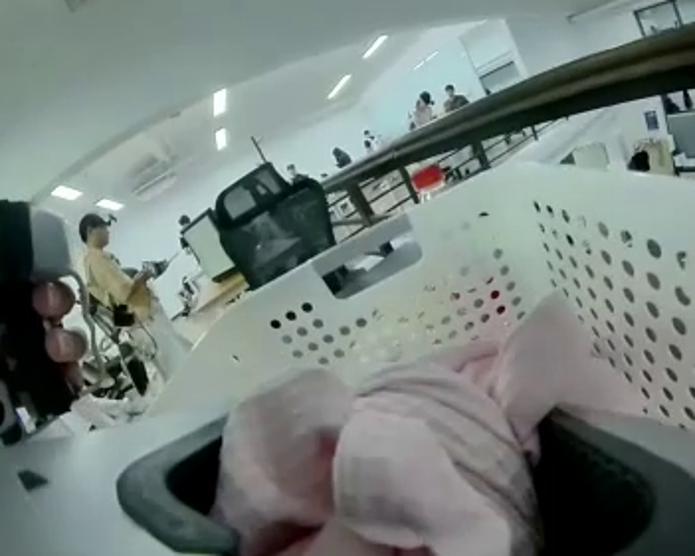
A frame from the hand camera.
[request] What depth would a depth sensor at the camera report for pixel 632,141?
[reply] Maybe 4.44 metres.
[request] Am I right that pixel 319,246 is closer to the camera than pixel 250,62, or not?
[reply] Yes.
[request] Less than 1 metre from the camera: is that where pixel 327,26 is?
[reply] No.
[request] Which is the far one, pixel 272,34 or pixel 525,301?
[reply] Pixel 272,34 lies farther out.
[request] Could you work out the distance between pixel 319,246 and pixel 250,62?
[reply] Roughly 2.18 metres in a straight line.
